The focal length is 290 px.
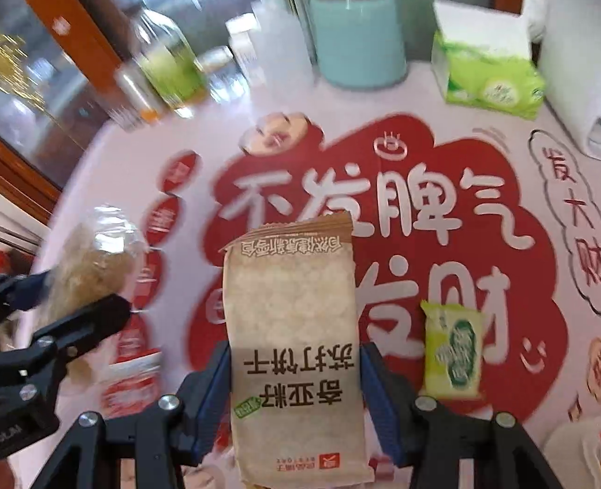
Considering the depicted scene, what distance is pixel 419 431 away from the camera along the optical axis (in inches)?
2.46

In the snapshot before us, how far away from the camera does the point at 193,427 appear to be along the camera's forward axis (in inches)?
2.52

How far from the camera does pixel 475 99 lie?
248mm

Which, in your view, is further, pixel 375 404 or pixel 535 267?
pixel 535 267

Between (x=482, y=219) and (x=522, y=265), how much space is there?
2.05 inches

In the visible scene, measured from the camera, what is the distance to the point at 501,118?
0.249 m

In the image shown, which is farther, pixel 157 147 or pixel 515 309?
pixel 157 147

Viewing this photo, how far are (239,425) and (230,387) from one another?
0.058 feet

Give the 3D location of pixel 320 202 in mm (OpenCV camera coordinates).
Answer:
(17, -36, 242)

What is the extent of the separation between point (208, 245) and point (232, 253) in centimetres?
13.6

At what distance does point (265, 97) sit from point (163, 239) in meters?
0.219

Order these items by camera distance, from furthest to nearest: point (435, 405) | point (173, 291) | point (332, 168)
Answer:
1. point (332, 168)
2. point (173, 291)
3. point (435, 405)

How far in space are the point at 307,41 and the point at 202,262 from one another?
279 mm

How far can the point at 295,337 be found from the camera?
0.110m

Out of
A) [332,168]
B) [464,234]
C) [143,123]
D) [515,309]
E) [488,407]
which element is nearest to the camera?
[488,407]

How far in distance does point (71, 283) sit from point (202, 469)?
0.553 feet

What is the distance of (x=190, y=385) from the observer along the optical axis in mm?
84

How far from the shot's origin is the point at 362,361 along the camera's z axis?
10.5 cm

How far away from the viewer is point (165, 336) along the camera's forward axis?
0.217 meters

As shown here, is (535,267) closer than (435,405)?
No

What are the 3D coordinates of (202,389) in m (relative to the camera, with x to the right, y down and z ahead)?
(-0.033, 0.047, 0.081)

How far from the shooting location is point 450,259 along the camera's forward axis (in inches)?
7.73

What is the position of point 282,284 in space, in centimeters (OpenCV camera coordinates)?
(-0.7, 1.6, 11.7)
